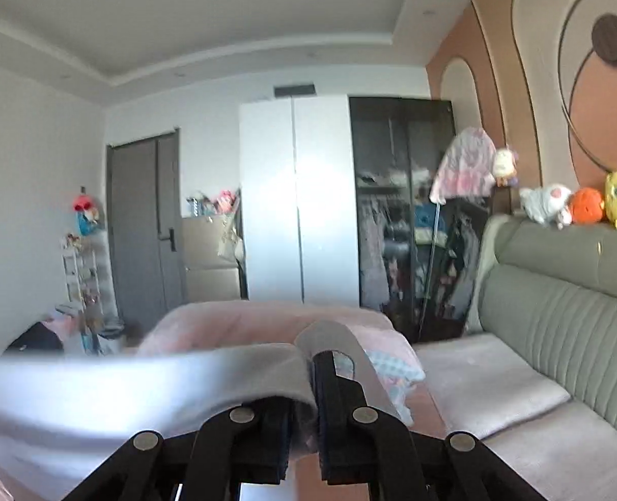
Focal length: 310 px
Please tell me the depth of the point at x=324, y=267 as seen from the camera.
Around 195.2 cm.
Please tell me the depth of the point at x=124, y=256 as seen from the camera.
Around 257.8 cm.
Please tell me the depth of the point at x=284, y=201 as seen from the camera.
Around 192.2 cm.
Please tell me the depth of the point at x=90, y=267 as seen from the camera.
Around 249.0 cm.
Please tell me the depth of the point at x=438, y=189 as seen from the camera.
Around 199.3 cm.
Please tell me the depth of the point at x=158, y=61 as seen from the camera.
Around 202.3 cm.
